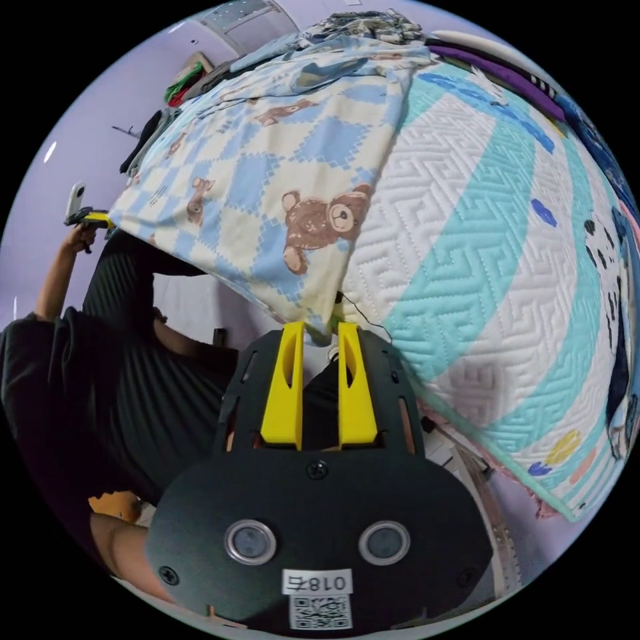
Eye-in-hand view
How much distance separates the camera from the spot at (295, 234) (inches)? Tell me briefly.
=> Roughly 5.6 inches.
Give me the range from the camera to the spot at (362, 201). Answer in inches. Tell me briefly.
=> The depth is 4.7 inches.
how far apart the spot at (362, 201) and the spot at (249, 165)
Answer in inches. Tell me briefly.
=> Looks like 5.5 inches.
Check if the spot at (198, 369) is closer to camera than the spot at (411, 349).
=> No
Which one is farther, camera-wise: the spot at (415, 468) or the spot at (269, 188)? Tell me briefly.
=> It's the spot at (269, 188).
If I'm looking through this camera, how far away is the spot at (249, 165) (inches)? Tell me briefly.
=> Around 5.9 inches.
From the spot at (415, 468), how far is the spot at (411, 349) (inches)? Tell me briefly.
=> 4.0 inches
